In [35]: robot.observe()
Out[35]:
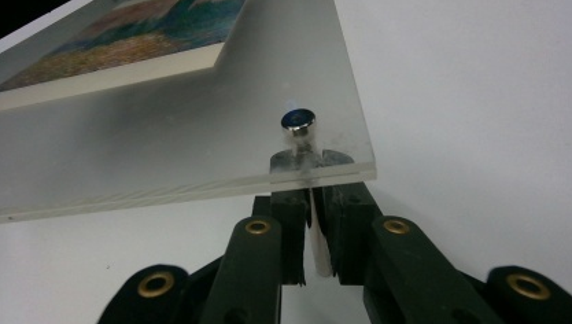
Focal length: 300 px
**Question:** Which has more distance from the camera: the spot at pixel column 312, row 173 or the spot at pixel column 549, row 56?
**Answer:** the spot at pixel column 549, row 56

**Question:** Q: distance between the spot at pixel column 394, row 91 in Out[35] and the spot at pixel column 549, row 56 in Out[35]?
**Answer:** 7.5 cm

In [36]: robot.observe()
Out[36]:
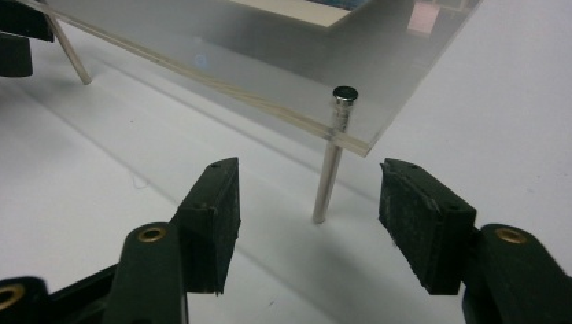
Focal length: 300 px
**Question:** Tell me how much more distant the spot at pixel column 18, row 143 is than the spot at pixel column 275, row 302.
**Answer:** 7.2 cm

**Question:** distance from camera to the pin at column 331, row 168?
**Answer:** 11.2 cm

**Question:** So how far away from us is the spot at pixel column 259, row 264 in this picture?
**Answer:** 13.2 cm

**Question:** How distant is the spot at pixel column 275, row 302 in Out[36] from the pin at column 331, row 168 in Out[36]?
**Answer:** 6.0 cm

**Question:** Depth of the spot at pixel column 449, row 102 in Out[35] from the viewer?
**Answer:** 14.6 cm

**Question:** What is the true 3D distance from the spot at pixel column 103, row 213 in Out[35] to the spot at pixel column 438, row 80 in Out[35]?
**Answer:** 18.9 cm

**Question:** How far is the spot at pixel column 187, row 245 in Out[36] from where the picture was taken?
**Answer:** 7.0 cm

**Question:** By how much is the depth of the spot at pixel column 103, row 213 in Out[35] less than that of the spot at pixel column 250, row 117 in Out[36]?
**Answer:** 3.0 cm

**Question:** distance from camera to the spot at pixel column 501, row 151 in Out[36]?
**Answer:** 15.1 cm

